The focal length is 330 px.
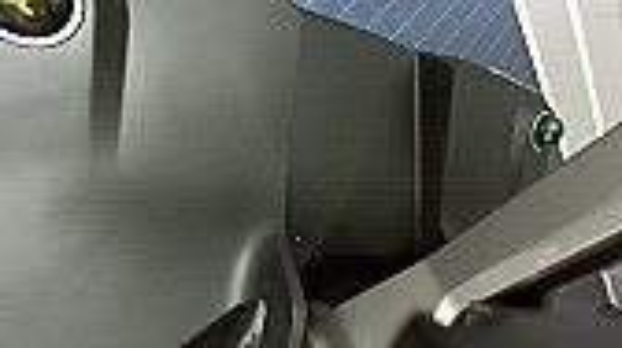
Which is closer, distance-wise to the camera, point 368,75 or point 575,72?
point 368,75

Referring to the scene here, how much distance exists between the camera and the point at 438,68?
0.377m

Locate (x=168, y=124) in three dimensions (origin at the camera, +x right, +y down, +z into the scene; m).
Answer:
(-0.093, -0.040, 0.224)

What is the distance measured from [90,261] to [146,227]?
0.121ft

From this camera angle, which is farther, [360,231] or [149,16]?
[360,231]

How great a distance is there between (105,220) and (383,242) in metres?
0.265

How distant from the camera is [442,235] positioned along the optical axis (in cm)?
36.6

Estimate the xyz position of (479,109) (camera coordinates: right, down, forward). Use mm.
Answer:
(203, -86, 386)

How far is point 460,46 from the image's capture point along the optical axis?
0.741 meters

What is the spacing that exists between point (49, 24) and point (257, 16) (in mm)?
131

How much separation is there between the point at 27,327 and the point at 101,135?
0.120 metres

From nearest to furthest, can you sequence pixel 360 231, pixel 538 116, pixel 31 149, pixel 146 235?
pixel 31 149
pixel 146 235
pixel 360 231
pixel 538 116

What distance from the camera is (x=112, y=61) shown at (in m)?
0.204

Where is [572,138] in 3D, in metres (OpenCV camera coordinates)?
(0.824, -0.136, 1.019)

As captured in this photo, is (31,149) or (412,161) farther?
(412,161)

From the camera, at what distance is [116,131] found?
209 millimetres

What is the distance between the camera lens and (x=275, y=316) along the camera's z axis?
9.43 inches

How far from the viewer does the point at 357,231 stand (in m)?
0.344

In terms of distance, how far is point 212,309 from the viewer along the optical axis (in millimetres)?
244

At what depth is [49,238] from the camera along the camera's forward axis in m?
0.195

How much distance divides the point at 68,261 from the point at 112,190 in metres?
0.049

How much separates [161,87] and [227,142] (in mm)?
57

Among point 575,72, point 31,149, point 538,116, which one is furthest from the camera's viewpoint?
point 575,72
